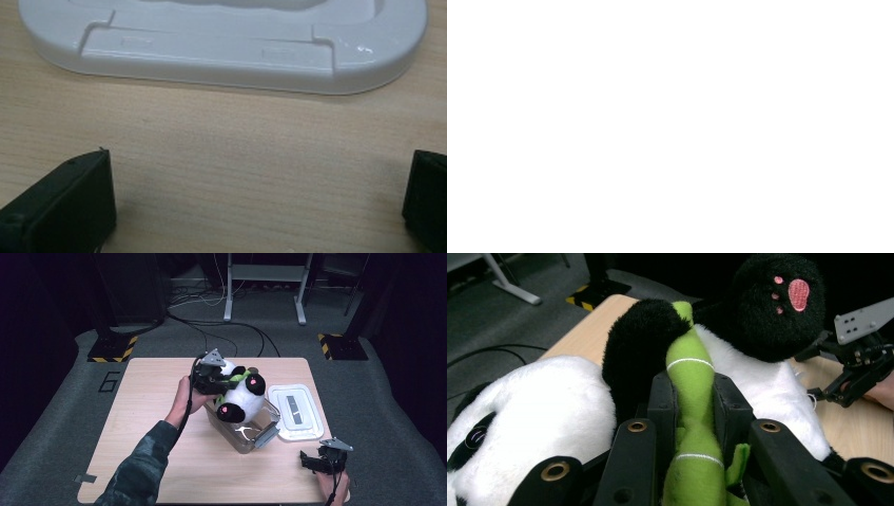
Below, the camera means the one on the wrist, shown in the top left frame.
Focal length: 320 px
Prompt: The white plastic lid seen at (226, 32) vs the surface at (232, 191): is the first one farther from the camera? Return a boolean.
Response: True

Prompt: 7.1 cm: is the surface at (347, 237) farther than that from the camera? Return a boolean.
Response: True

